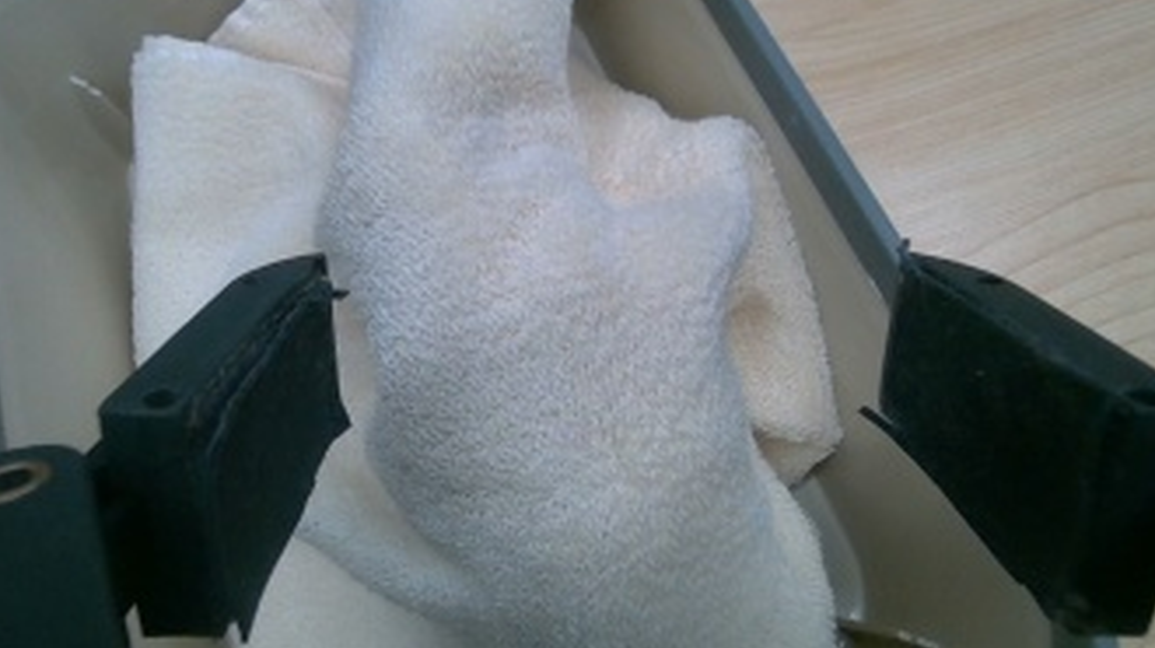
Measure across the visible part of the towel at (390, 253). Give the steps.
True span ≈ 18.4 cm
Edges: (138, 253), (796, 253)
Apparent span = 796 − 138 = 658 px
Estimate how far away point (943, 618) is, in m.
0.17
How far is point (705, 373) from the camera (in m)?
0.13
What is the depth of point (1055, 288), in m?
0.25
